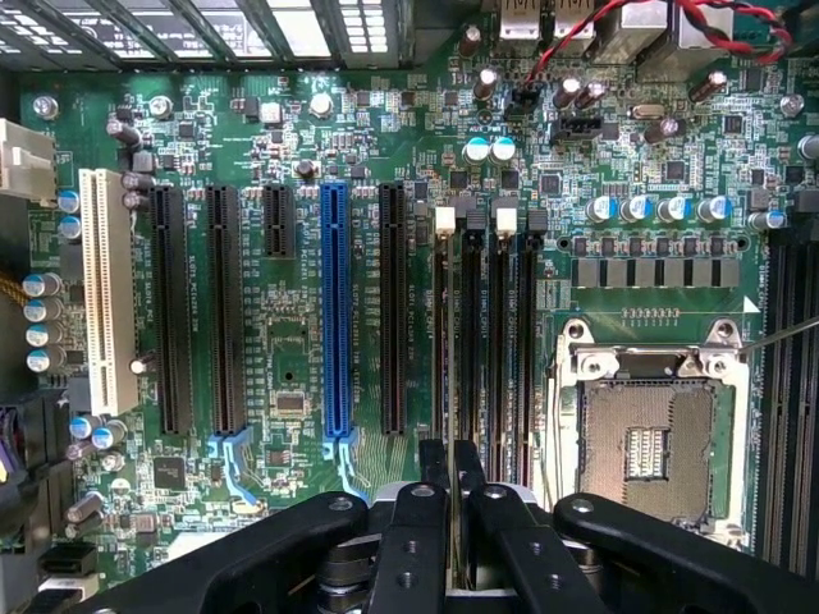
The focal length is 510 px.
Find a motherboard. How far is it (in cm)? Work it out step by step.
Pixel: (323, 271)
Edges: (27, 316), (767, 273)
Size in pixels = √((767 - 27)² + (316 - 273)²) = 741 px
Physical size ≈ 27.1 cm
Distance from the camera = focal length × physical size / size in pixels = 510 × 27.1 / 741 = 18.7 cm
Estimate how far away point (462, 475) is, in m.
0.130
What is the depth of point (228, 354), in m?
0.180
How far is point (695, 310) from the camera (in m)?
0.187
